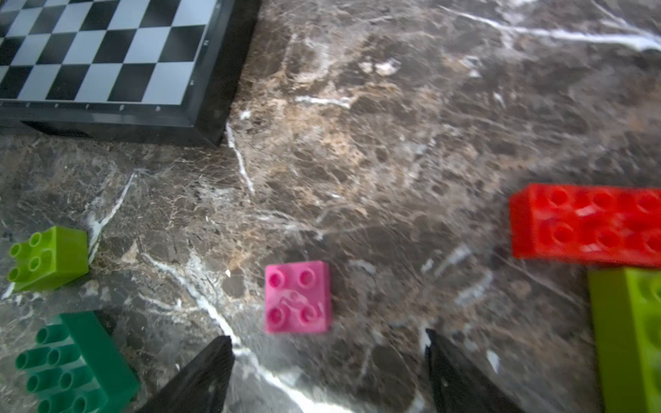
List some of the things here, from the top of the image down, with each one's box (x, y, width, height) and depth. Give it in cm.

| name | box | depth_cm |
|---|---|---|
| pink toy brick | [265, 261, 67, 72] | 11.8 |
| lime green toy brick | [15, 311, 124, 102] | 13.2 |

